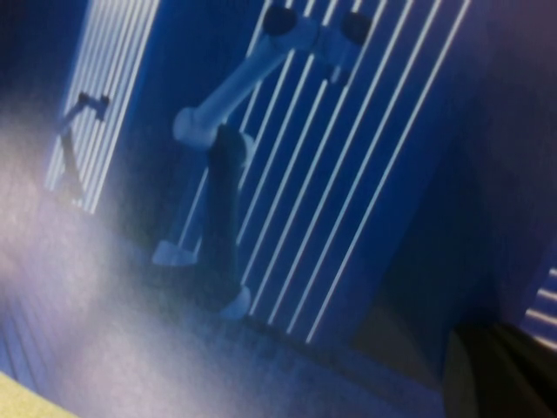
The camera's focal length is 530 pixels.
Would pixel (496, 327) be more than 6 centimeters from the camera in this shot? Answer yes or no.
yes
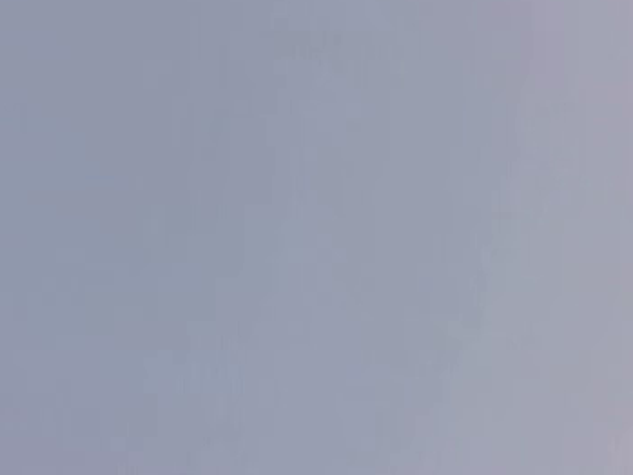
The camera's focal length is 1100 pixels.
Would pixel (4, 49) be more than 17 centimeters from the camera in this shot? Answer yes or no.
yes
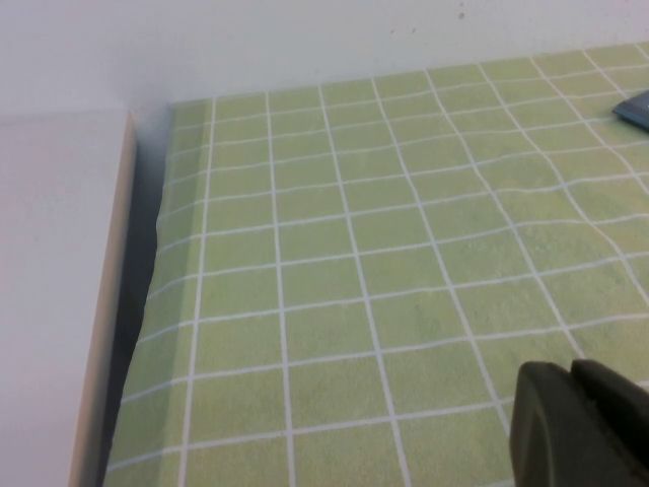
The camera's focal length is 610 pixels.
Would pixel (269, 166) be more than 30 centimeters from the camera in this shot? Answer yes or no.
yes
